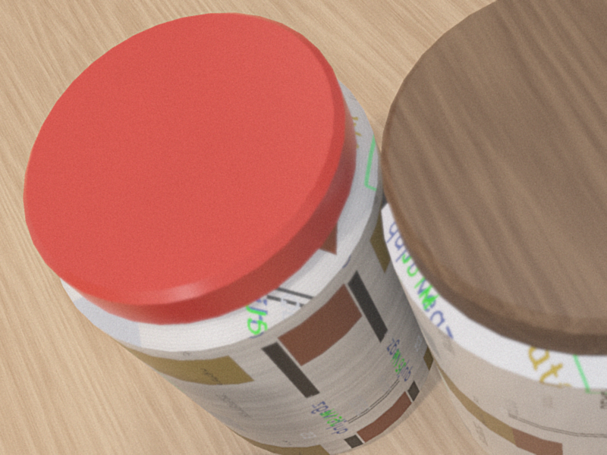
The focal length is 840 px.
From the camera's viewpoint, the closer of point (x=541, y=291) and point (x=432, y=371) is point (x=541, y=291).
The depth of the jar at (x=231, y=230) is 16.9 centimetres.
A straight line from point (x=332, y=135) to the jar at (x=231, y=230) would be 2.9 centimetres long.
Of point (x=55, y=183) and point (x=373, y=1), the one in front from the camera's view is point (x=55, y=183).
